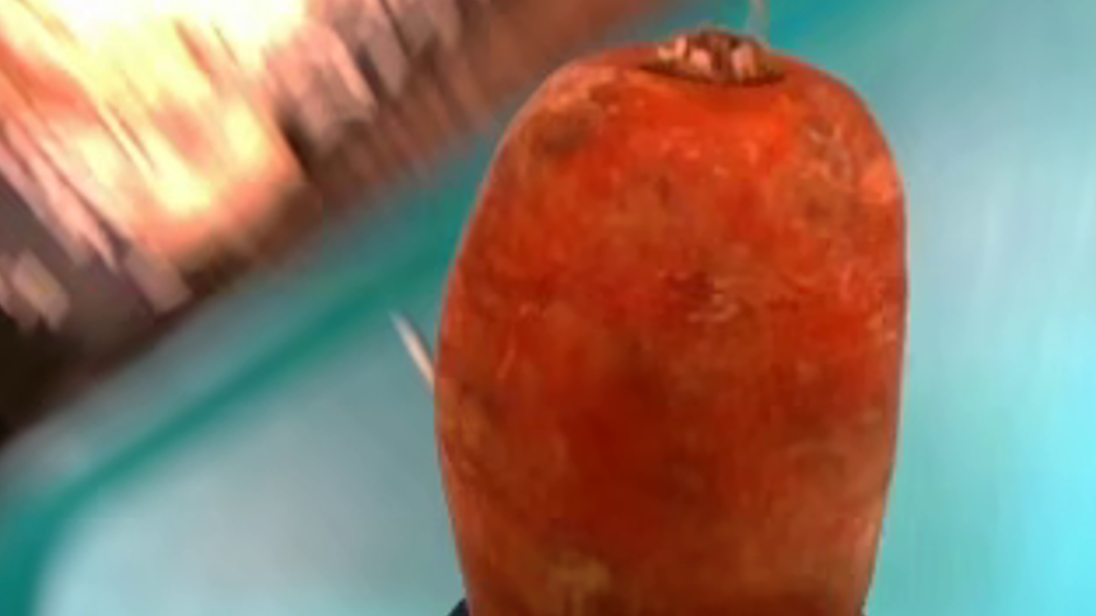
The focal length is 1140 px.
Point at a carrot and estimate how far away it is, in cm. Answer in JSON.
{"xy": [667, 393], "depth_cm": 6.5}
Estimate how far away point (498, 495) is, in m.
0.071
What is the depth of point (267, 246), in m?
0.173
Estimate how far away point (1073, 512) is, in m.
0.177
